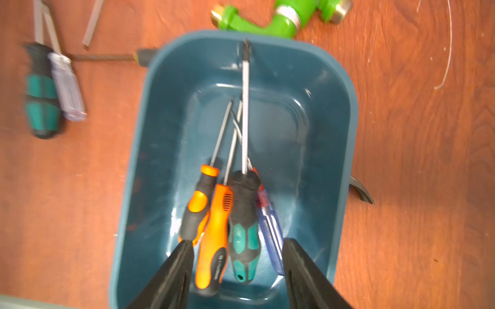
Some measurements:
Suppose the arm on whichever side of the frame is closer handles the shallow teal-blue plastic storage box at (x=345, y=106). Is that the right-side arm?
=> Yes
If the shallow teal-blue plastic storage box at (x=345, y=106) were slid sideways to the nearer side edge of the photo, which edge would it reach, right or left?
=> Right
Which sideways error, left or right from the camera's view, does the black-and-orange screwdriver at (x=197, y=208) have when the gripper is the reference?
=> Left
